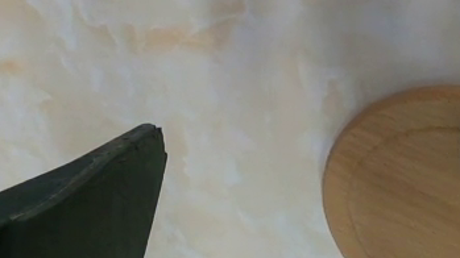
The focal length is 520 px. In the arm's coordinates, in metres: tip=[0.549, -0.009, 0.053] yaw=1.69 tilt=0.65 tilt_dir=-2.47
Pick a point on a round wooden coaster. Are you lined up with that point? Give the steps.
Round wooden coaster: at (396, 196)
Where the gripper would land if lowered straight down: (340, 102)
Gap right in the image ~ 0.021 m
Gap up in the image ~ -0.030 m
Image right, in the arm's axes = (cos(yaw), sin(yaw)) = (cos(1.69), sin(1.69)) = (-0.119, 0.993)
Image up, in the arm's axes = (-sin(yaw), cos(yaw)) = (-0.993, -0.119)
Move = gap right * image right + gap up * image up = 0.021 * (-0.119, 0.993) + (-0.030) * (-0.993, -0.119) = (0.027, 0.024) m
Goal = tip + move = (0.549, -0.009) + (0.027, 0.024) = (0.576, 0.015) m
Length of the move = sqrt(0.027**2 + 0.024**2) = 0.036 m
Lined up (within 0.02 m)? 0.036 >= 0.02, so no
